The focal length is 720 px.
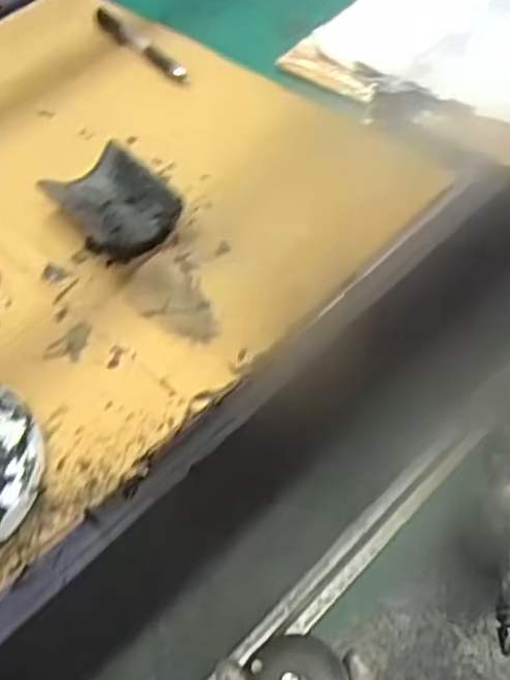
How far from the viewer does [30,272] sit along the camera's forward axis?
0.51m

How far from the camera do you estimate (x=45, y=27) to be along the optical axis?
712 mm

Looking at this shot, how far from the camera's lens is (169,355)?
441mm

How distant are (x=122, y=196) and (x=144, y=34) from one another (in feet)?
0.74

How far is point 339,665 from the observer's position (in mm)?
513

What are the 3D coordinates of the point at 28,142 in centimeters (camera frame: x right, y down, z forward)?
(-18.1, -15.8, 61.0)

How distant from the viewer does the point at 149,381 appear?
0.43 meters

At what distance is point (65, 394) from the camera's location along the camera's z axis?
437 millimetres

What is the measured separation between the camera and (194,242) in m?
0.50

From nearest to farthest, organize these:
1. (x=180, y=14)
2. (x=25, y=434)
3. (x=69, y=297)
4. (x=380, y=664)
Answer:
(x=25, y=434) → (x=69, y=297) → (x=380, y=664) → (x=180, y=14)

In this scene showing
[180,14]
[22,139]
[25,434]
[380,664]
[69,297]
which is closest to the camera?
[25,434]

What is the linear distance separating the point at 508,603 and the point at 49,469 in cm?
26.0

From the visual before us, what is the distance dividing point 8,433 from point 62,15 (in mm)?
469

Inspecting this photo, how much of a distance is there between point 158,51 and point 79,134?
0.372 feet

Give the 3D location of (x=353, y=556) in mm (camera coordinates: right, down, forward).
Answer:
(105, 231, 752)

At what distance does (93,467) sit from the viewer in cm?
40.2

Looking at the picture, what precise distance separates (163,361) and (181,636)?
1.317 ft

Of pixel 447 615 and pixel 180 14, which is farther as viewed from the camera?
pixel 180 14

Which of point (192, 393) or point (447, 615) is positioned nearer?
point (192, 393)

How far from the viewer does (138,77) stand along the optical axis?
0.64 metres

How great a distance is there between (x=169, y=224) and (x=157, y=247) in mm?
18

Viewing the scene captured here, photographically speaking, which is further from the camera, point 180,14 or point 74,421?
point 180,14

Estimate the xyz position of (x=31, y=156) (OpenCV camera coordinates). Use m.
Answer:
(-0.175, -0.144, 0.598)
